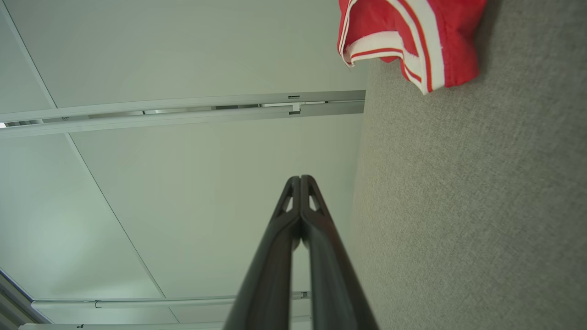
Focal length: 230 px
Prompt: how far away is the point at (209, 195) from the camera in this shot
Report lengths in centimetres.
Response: 71.8

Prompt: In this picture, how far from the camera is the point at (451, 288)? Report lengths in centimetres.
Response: 16.9

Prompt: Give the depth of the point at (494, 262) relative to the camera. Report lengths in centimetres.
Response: 13.5

